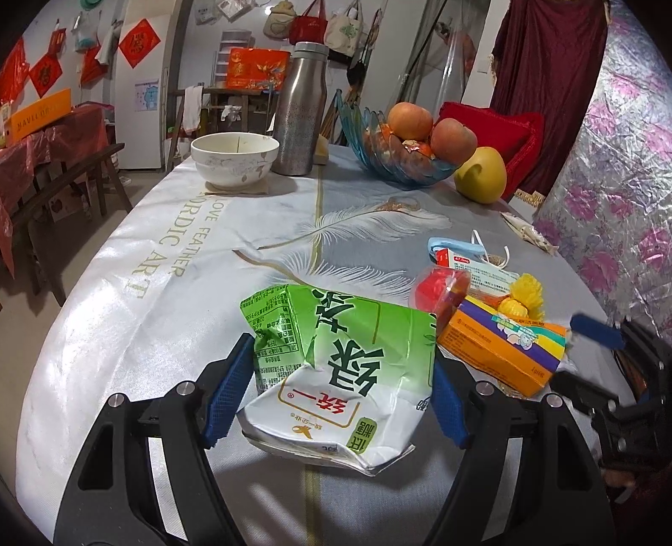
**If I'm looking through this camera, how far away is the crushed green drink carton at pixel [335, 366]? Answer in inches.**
3.7 in.

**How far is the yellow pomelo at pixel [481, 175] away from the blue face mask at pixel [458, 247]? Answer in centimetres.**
30.8 cm.

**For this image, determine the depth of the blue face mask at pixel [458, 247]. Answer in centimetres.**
26.0 cm.

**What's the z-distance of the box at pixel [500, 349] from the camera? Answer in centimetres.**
15.6 cm.

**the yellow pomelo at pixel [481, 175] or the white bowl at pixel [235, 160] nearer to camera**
The white bowl.

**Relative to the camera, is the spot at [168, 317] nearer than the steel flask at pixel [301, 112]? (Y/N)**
Y.

